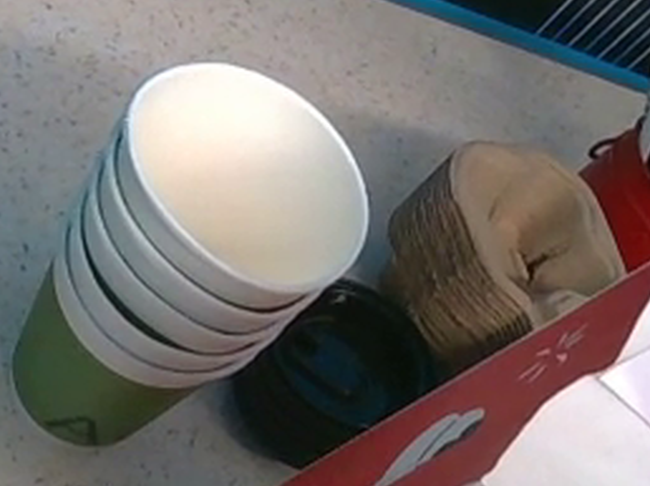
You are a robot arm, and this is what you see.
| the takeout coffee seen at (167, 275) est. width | 81 millimetres |
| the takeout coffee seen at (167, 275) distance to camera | 302 millimetres |
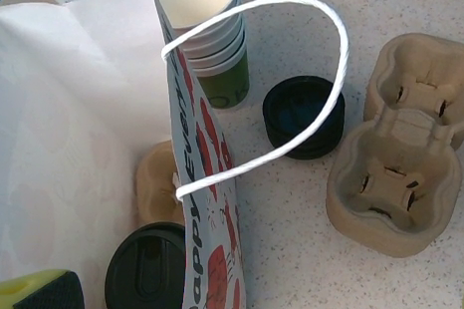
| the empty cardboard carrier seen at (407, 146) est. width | 93 millimetres |
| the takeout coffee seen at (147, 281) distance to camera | 294 millimetres |
